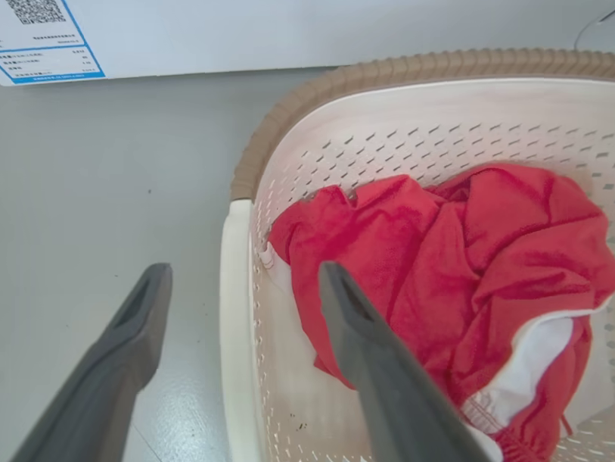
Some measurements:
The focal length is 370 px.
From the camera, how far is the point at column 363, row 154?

23.6 centimeters

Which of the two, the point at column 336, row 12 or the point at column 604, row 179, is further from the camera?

the point at column 604, row 179

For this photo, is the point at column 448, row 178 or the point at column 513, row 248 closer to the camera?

the point at column 513, row 248

